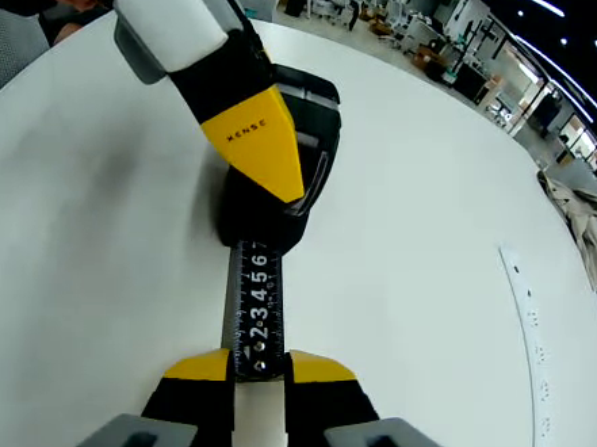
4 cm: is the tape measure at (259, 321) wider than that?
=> No.
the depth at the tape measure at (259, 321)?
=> 0.119 m.
